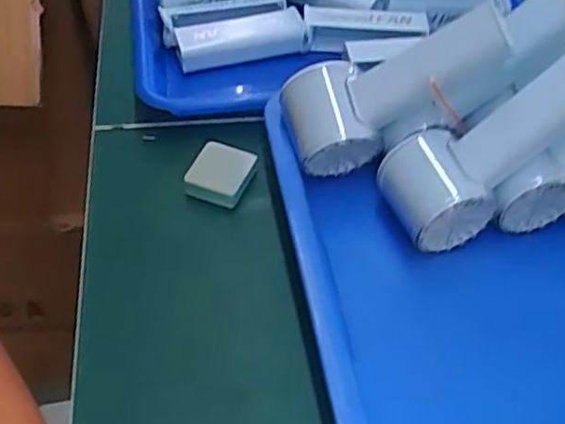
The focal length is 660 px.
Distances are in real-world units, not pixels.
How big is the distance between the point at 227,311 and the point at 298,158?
0.361 feet

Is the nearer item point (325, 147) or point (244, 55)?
point (325, 147)

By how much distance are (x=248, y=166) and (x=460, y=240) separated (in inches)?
5.75

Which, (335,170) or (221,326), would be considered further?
(335,170)

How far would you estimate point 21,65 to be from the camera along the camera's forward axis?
1.715 ft

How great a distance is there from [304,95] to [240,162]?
62 millimetres

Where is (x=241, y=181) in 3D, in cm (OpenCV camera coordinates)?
(-2.7, -2.0, 43.7)

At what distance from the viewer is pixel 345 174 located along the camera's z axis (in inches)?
17.75

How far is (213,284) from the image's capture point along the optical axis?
1.312 feet

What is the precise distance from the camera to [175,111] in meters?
0.479

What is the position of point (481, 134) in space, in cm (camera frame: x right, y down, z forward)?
(12.0, -4.7, 39.3)

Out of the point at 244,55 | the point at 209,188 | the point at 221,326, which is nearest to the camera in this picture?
the point at 221,326

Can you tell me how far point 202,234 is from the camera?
0.424m

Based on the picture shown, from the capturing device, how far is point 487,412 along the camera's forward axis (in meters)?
0.441

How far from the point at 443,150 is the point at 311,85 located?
3.72 inches

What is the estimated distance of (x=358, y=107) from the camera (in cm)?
42.1

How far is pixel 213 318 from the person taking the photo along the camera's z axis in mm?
386

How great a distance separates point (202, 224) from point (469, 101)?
19.1 centimetres

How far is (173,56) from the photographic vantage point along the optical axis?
537 millimetres

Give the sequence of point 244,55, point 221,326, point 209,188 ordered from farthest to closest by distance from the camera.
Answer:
point 244,55 > point 209,188 > point 221,326

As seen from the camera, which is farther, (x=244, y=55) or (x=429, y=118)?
(x=244, y=55)

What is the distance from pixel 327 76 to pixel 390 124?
5.1cm

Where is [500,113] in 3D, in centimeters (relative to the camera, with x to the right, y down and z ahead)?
(12.9, -5.8, 38.7)
